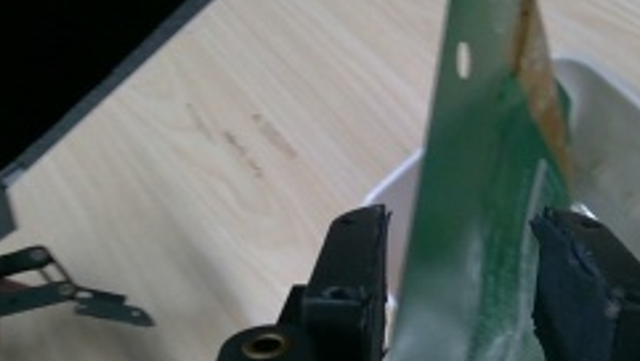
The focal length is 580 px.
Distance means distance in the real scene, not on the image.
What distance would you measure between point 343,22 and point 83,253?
25.4 cm

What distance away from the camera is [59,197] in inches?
18.77

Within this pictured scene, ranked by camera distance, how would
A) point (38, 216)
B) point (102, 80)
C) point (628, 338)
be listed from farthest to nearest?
point (102, 80) > point (38, 216) > point (628, 338)

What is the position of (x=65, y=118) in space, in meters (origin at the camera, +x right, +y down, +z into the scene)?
(-0.517, -0.126, 1.284)

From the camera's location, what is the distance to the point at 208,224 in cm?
41.2

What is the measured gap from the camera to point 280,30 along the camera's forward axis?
45.2cm

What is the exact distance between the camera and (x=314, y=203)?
38.5 cm

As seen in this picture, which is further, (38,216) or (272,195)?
(38,216)

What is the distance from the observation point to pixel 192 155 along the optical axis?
440 millimetres

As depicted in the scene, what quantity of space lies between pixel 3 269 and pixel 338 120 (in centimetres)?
21.1

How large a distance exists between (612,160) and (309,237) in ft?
0.622

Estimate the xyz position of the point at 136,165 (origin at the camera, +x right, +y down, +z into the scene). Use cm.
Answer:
(-13.4, -1.0, 45.8)

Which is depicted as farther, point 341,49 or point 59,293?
point 341,49

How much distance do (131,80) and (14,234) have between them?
148mm

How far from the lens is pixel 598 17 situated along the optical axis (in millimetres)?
354

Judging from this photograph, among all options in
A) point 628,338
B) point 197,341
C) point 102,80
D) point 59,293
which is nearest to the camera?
point 628,338

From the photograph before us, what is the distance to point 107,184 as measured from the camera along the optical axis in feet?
1.518

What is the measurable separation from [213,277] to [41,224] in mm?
165

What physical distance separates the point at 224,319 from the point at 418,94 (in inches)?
7.64

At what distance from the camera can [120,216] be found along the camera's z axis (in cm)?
44.6

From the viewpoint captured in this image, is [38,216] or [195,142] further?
[38,216]

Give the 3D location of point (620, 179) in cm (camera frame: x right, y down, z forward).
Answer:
(15.9, -0.1, 28.7)

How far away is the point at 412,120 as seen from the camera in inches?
14.88
